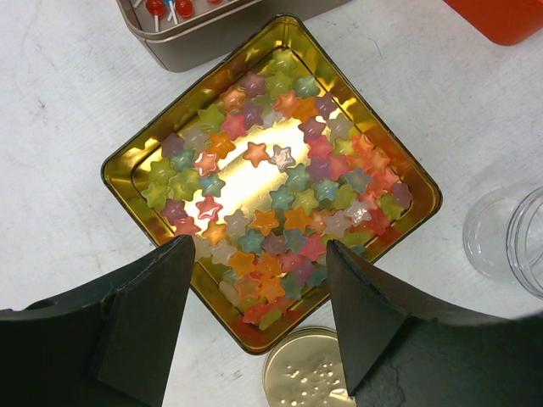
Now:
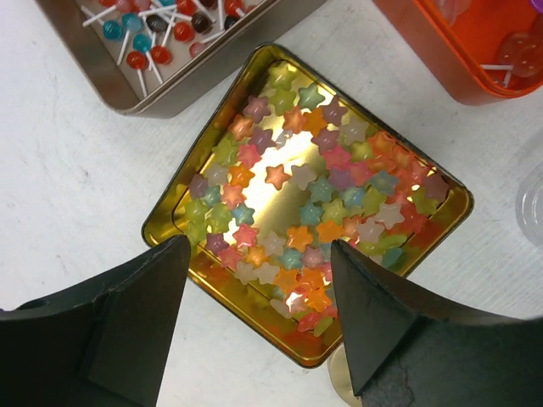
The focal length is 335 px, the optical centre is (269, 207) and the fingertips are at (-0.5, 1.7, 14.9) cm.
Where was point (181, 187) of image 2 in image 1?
[153, 143]
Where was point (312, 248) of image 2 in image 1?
[276, 234]
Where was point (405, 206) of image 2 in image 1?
[374, 206]
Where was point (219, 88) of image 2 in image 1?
[219, 58]
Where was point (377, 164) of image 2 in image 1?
[356, 161]
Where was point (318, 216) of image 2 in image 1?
[288, 202]
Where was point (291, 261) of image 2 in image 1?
[251, 244]
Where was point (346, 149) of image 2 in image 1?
[330, 142]
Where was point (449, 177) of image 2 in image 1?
[424, 182]
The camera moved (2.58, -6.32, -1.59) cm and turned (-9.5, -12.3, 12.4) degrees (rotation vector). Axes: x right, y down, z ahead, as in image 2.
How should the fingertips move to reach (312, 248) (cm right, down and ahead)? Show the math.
Match in image 1: (276, 234)
Lens distortion: small
Without the rotation = (276, 234) rotated by (9.5, 12.3, -12.4) degrees = (349, 168)
Shift in y = 168 - 248 = -80 px
Pixels from centre = 168 - 207 = -39 px
Depth = (focal length × move down - pixels from centre × move ahead) / shift = (335 × (-6.32) - (-39) × (-1.59)) / (-80) = (-2117.2 - 62.01) / (-80) = -2179.21 / (-80) = 27.2 cm
Right of the camera = (x - centre x) × depth / focal length = (312 - 269) × 27.2 / 335 = 3.5 cm
Down from the camera = (y - centre y) × depth / focal length = (248 - 207) × 27.2 / 335 = 3.3 cm
From the fingertips = (right, down, depth) - fingertips = (3.5, 3.3, 27.2) - (-0.5, 1.7, 14.9) = (4.0, 1.6, 12.3) cm
Between the fingers? no
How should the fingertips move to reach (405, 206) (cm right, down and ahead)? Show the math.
Match in image 1: (374, 206)
Lens distortion: small
Without the rotation = (374, 206) rotated by (9.5, 12.3, -12.4) degrees = (453, 113)
Shift in y = 113 - 206 = -93 px
Pixels from centre = 113 - 207 = -94 px
Depth = (focal length × move down - pixels from centre × move ahead) / shift = (335 × (-6.32) - (-94) × (-1.59)) / (-93) = (-2117.2 - 149.46) / (-93) = -2266.66 / (-93) = 24.4 cm
Right of the camera = (x - centre x) × depth / focal length = (405 - 269) × 24.4 / 335 = 9.9 cm
Down from the camera = (y - centre y) × depth / focal length = (206 - 207) × 24.4 / 335 = -0.1 cm
From the fingertips = (right, down, depth) - fingertips = (9.9, -0.1, 24.4) - (-0.5, 1.7, 14.9) = (10.4, -1.8, 9.5) cm
Between the fingers? no
